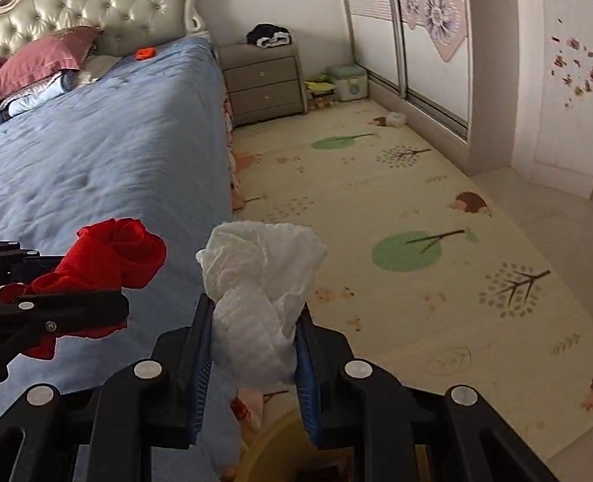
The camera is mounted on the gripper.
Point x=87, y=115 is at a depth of 80.3 cm.
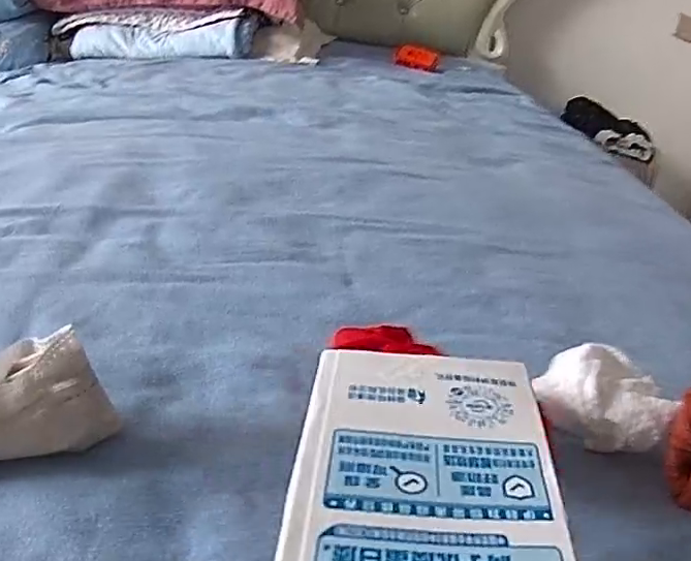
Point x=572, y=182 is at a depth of 73.6 cm.
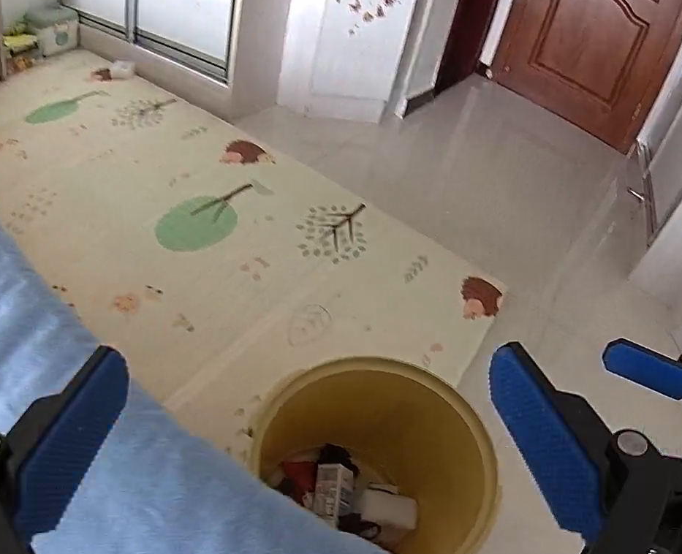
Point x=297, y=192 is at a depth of 116.2 cm.
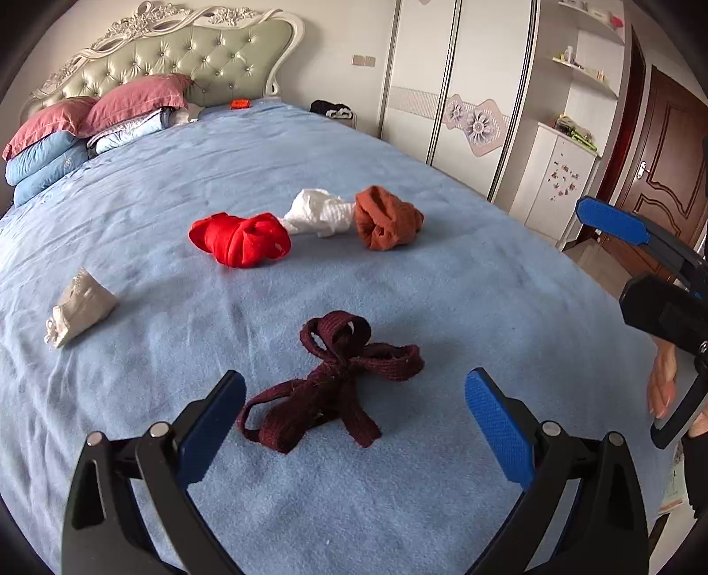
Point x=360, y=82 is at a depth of 163.3 cm.
